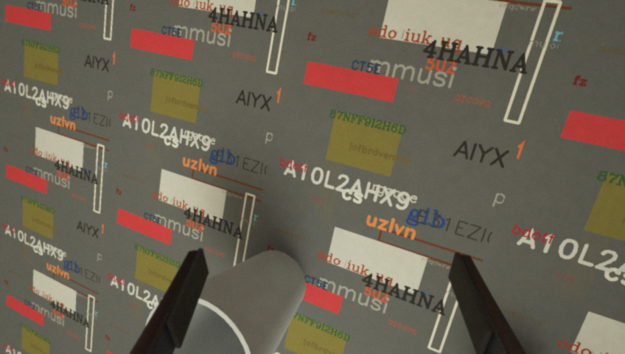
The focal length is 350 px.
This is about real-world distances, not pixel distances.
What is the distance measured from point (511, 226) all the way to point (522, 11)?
0.422 ft

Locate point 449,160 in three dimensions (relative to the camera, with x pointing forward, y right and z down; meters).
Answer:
(0.231, 0.090, -0.011)

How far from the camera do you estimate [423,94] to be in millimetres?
230

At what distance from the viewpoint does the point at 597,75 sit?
197 millimetres

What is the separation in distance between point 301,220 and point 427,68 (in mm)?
141

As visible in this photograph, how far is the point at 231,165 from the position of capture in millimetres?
290

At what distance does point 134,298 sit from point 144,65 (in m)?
0.23

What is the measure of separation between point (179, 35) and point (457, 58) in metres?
0.21

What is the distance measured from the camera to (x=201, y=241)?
12.34 inches

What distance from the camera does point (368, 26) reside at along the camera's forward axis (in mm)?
235

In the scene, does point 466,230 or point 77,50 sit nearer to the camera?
point 466,230

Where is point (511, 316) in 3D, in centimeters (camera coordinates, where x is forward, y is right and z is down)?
(23.2, 13.1, 9.2)

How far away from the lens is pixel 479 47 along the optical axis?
0.704ft

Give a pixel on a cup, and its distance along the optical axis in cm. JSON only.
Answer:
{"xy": [246, 306], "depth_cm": 20.1}

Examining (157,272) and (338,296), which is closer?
(338,296)

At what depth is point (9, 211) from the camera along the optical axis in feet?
1.33

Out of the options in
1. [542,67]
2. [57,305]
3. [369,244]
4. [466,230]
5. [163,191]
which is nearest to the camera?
[542,67]

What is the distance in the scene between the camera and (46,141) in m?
0.36
